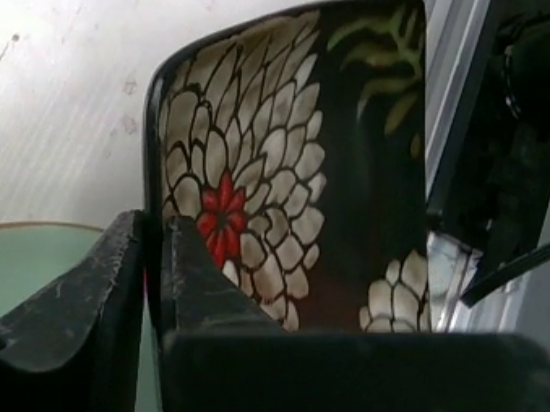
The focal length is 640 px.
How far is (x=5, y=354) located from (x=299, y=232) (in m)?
0.129

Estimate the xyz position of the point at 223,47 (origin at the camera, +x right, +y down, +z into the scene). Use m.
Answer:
(-0.014, -0.041, 0.163)

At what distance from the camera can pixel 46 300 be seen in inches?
3.50

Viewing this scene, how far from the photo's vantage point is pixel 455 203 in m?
0.330

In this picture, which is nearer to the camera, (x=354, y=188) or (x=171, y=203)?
(x=171, y=203)

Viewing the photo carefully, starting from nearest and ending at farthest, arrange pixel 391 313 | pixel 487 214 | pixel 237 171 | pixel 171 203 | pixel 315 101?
pixel 171 203
pixel 237 171
pixel 315 101
pixel 391 313
pixel 487 214

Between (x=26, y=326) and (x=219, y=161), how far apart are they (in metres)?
0.096

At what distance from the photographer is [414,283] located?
22.3 cm

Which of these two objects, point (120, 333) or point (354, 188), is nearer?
point (120, 333)

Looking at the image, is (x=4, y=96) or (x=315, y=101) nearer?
(x=315, y=101)

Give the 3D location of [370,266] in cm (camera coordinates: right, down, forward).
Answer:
(2.9, 1.9, 21.0)

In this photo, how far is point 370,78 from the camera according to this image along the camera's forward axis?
0.683 ft

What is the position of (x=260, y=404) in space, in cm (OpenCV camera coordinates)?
(-0.1, 1.0, 3.3)

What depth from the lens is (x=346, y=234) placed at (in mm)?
204

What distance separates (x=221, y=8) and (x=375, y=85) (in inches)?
3.61

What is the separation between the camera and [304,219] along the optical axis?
0.632 feet

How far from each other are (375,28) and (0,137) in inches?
5.39

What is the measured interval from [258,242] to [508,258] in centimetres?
20.7

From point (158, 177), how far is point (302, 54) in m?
0.064

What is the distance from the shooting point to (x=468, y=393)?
0.035 m

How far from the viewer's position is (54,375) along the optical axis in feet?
0.163

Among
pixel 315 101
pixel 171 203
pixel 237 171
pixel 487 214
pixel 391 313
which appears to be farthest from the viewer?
pixel 487 214

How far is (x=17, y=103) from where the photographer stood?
0.737ft
